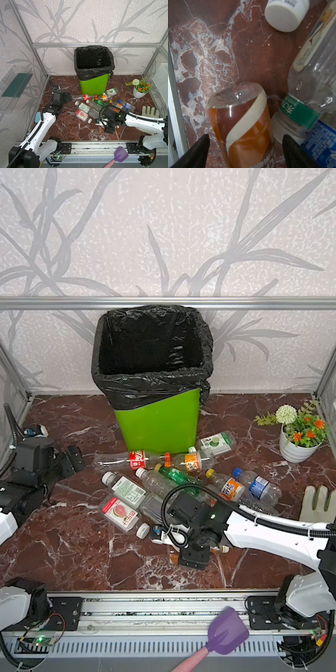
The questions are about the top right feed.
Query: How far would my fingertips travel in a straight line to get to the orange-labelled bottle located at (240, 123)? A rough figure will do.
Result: 3 centimeters, roughly.
